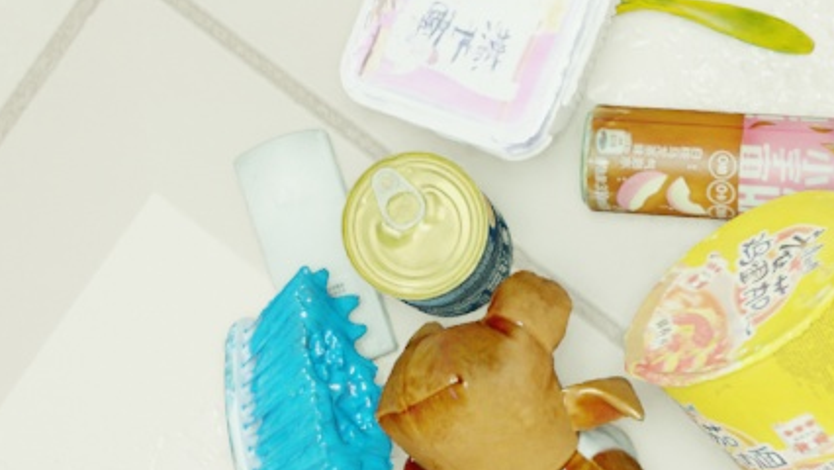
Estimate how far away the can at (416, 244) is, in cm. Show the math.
Edges: (341, 238), (511, 238)
Actual size ~ 9.0 cm
Size in the image = 511 - 341 = 170 px
Focal length ~ 1800 px
Depth = focal length * actual size / size in the image = 1800 * 9.0 / 170 = 95.3 cm
